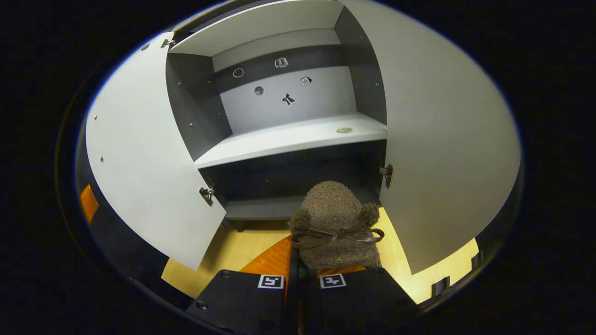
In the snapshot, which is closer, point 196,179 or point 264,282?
point 264,282

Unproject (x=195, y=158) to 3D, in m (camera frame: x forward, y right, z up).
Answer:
(0.350, -0.289, 0.032)

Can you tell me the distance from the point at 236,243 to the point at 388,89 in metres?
0.633

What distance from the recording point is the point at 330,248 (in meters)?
0.095

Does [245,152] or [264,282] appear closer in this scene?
[264,282]

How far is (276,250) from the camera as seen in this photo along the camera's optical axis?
0.105 meters

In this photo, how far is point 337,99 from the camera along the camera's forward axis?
48.2 cm

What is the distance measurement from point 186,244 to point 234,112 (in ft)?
1.773

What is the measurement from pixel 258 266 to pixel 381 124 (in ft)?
1.240

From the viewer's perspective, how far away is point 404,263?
233 mm

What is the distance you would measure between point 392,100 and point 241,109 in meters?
0.516

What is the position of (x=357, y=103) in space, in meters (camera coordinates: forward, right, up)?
(0.464, 0.212, 0.260)

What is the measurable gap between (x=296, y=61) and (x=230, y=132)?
16.10 inches

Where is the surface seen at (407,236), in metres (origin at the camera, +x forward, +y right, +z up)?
(0.199, 0.208, -0.147)

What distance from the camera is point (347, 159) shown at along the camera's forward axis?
1.851ft

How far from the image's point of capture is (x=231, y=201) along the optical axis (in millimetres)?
457

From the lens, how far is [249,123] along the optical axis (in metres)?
0.553

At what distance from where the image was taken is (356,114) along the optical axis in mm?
450

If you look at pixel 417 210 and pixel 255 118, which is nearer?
pixel 417 210

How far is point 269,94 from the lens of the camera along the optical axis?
48.6 cm

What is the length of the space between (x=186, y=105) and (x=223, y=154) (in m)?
0.218

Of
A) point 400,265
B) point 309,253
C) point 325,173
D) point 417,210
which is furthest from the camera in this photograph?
point 325,173

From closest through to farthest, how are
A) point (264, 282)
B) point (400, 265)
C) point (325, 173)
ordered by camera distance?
1. point (264, 282)
2. point (400, 265)
3. point (325, 173)
